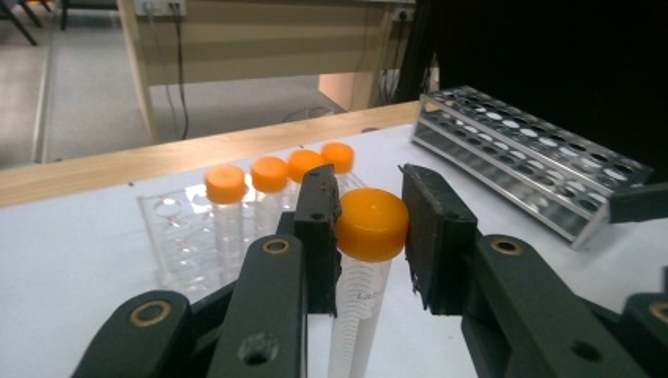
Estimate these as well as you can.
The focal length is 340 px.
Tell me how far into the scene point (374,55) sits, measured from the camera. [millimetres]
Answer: 1765 mm
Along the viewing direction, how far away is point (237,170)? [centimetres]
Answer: 17.9 cm
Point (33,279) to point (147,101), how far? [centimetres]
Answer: 137.8 cm
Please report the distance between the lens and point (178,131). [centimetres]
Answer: 173.5 cm
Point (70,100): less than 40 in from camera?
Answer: no
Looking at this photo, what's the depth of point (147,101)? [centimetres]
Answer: 142.9 cm
